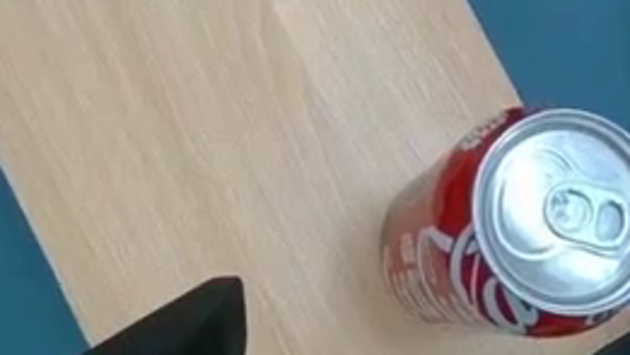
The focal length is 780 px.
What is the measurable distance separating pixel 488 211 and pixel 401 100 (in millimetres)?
137

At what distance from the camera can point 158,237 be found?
30.9 centimetres

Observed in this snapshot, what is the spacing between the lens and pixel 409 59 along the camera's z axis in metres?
0.327

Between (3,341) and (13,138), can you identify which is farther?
(3,341)

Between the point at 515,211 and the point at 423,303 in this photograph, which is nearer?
the point at 515,211

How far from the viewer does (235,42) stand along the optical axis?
322 millimetres

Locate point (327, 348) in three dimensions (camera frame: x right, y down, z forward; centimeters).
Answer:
(0.6, 6.7, 30.5)

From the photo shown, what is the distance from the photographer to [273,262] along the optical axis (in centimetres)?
31.3

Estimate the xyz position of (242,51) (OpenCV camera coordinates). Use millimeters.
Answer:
(-28, -50, 322)

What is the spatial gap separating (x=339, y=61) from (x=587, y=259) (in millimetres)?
161

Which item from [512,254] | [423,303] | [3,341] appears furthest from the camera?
[3,341]

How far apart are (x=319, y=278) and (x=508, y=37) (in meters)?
0.234

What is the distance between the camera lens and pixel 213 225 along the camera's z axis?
31.2cm

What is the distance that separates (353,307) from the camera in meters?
0.309

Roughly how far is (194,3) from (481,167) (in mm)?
170

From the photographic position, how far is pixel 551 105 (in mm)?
457

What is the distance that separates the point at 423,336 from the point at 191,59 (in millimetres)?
143

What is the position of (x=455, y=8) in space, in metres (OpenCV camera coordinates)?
(0.061, -0.072, 0.330)

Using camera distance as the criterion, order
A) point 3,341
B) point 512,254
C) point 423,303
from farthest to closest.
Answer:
1. point 3,341
2. point 423,303
3. point 512,254

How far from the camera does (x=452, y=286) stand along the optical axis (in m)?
0.213

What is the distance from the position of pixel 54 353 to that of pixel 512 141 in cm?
30.4

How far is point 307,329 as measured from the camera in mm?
307

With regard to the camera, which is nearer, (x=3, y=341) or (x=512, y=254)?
(x=512, y=254)
